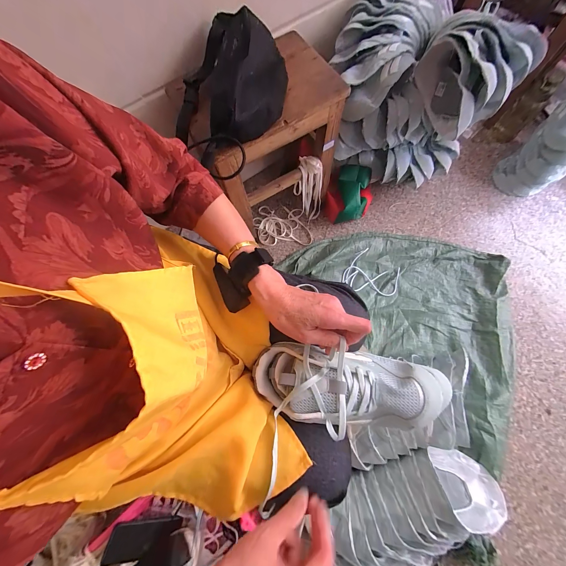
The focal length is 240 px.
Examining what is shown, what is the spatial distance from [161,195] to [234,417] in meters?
0.293

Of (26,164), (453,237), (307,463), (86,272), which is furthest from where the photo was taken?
(453,237)

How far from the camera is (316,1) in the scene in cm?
64.3

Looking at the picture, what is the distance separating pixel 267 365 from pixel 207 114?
0.479 metres

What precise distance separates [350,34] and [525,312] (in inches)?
35.75

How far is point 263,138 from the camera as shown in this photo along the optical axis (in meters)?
0.484

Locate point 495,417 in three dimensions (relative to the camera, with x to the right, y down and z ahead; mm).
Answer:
(540, 341, 617)

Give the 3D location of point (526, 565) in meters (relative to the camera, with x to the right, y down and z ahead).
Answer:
(0.560, 0.649, 0.560)

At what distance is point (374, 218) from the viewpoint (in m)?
0.893

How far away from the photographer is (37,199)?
167mm

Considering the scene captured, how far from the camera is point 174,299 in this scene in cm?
26.4

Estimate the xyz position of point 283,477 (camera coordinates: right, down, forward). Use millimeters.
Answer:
(1, 250, 313)

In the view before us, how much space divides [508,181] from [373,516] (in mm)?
1058

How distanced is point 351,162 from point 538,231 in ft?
2.111

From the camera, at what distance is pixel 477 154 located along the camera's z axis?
0.911m

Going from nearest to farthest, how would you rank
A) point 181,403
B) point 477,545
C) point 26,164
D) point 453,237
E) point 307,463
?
point 26,164, point 181,403, point 307,463, point 477,545, point 453,237

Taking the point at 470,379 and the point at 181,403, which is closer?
the point at 181,403

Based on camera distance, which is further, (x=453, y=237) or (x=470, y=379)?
(x=453, y=237)

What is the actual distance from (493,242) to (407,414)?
2.577ft

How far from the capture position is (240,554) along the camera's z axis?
0.796 feet

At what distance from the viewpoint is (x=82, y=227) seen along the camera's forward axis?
20.0 cm

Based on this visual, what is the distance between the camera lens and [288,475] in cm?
31.3

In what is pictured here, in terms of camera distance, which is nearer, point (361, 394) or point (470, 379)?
point (361, 394)
